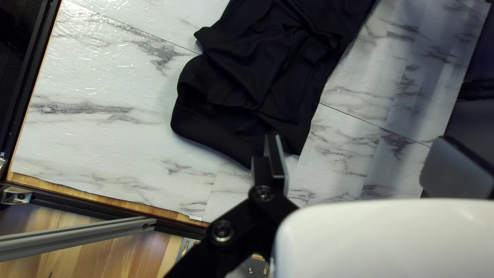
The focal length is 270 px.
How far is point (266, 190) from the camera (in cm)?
10.4
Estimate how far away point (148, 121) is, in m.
0.45
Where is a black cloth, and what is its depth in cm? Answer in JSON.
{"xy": [275, 42], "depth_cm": 45.3}
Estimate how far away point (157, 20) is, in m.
0.43
